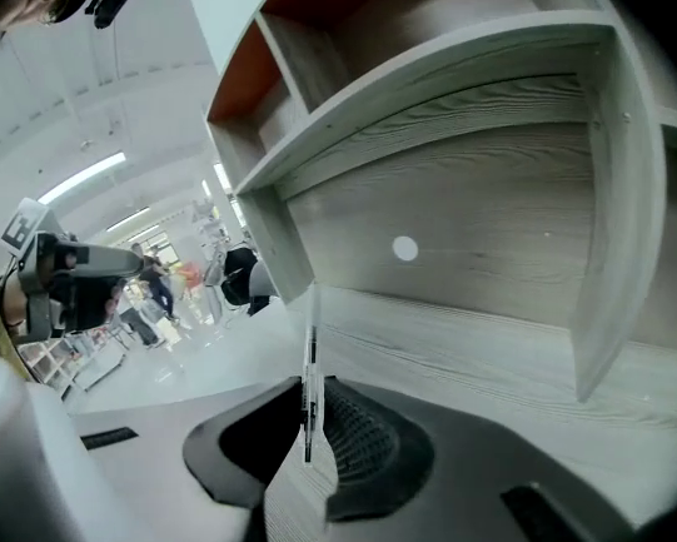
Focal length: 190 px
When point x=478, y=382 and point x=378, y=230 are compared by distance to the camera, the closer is point x=478, y=382.
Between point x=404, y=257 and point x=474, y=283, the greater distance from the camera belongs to point x=404, y=257.
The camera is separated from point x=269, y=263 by 49 centimetres.
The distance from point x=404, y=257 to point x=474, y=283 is 14 centimetres.
